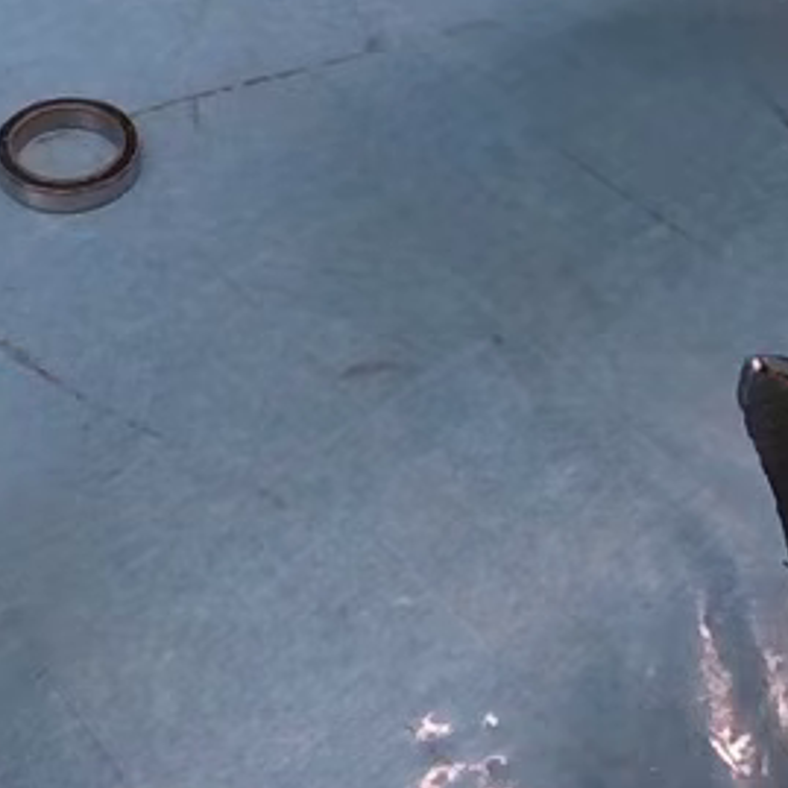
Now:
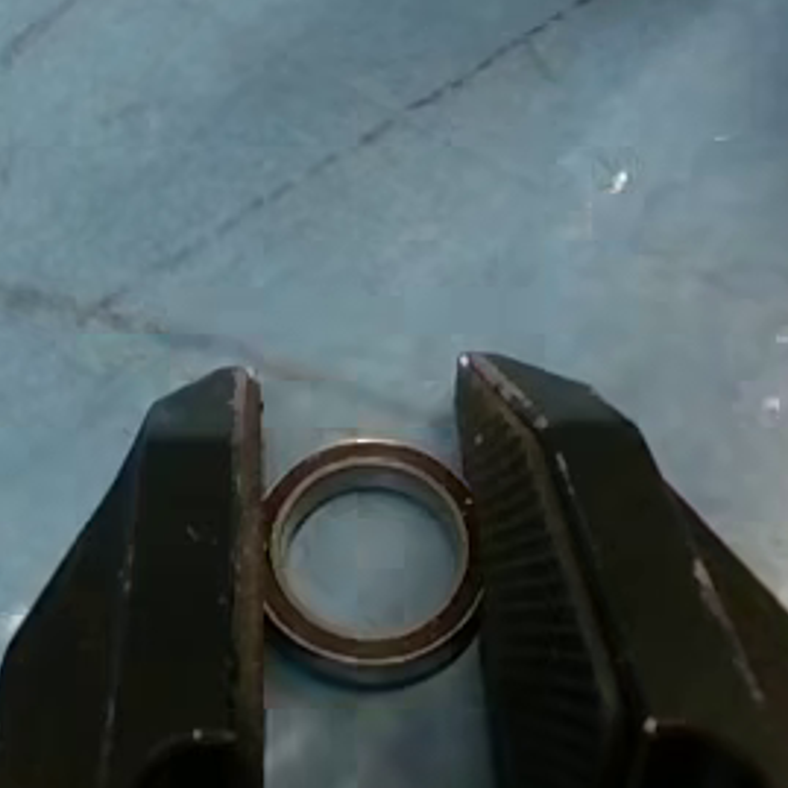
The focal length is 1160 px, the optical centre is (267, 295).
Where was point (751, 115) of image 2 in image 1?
[325, 187]
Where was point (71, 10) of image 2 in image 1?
out of view
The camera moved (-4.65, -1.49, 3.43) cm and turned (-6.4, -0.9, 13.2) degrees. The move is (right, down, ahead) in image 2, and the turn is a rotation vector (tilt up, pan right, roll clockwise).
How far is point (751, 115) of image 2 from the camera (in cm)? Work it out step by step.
Match in image 1: (325, 187)
Lens distortion: small
Without the rotation = (325, 187) rotated by (6.4, 0.9, -13.2) degrees = (303, 43)
Shift in x = 303 - 751 = -448 px
Pixels from centre = 303 - 267 = 36 px
Depth = (focal length × move right - pixels from centre × move ahead) / shift = (1160 × (-4.65) - 36 × 3.43) / (-448) = (-5394 - 123.48) / (-448) = -5517.48 / (-448) = 12.3 cm
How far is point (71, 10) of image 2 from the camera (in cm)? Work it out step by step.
Match in image 1: out of view, so can't triangulate
Depth ≈ 14.3 cm
